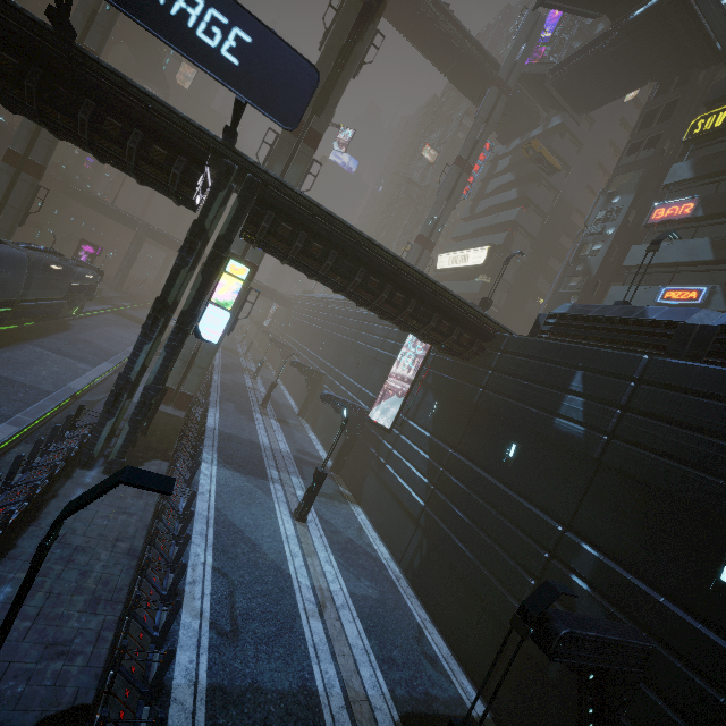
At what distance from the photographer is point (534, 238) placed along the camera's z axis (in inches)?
1654

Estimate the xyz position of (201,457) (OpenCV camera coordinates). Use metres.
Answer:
(-7.99, 4.68, 17.94)

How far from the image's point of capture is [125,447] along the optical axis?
13250mm

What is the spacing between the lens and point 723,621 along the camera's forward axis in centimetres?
791

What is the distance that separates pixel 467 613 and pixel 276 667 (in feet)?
23.7

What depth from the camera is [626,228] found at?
27922 millimetres

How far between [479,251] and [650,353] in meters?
33.1

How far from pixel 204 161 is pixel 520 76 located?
41760 millimetres

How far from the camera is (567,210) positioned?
42.5 m

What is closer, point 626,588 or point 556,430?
point 626,588

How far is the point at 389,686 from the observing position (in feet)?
33.4

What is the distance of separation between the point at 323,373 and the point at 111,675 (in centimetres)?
2971

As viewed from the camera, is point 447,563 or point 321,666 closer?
point 321,666

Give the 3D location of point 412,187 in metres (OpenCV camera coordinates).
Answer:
(9.24, -32.83, 68.00)

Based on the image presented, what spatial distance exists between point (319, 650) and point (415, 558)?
6.98m

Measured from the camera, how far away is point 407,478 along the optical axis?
18.6m

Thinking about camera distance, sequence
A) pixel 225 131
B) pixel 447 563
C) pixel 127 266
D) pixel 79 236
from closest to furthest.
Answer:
pixel 225 131 < pixel 447 563 < pixel 127 266 < pixel 79 236

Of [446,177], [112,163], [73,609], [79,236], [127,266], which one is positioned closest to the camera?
[73,609]

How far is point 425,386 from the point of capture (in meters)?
21.0

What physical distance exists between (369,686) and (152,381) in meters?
11.7

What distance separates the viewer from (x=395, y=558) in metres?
17.4

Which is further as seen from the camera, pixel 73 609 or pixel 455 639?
pixel 455 639

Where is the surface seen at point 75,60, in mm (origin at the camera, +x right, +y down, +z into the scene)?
(-8634, -9076, 10898)
